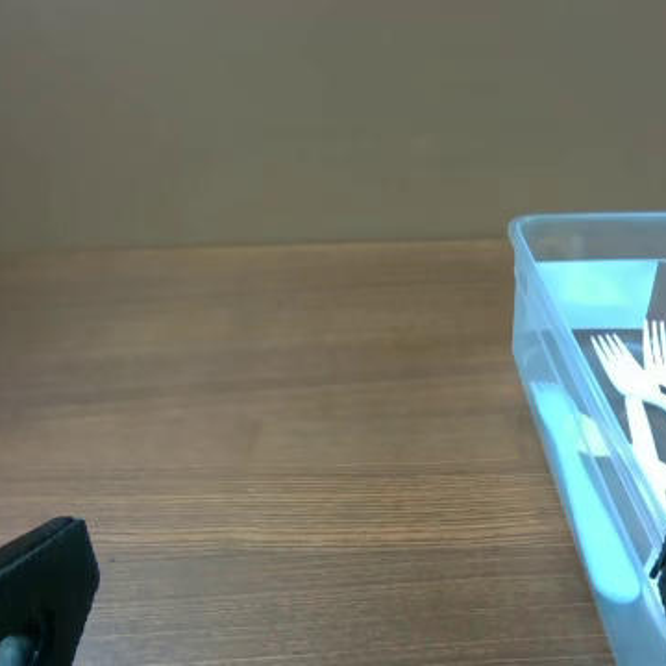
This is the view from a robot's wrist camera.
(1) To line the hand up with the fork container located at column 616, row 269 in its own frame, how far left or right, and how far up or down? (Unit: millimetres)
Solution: right: 164 mm / down: 72 mm
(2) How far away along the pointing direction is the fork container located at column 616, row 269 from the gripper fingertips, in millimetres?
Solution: 329 mm
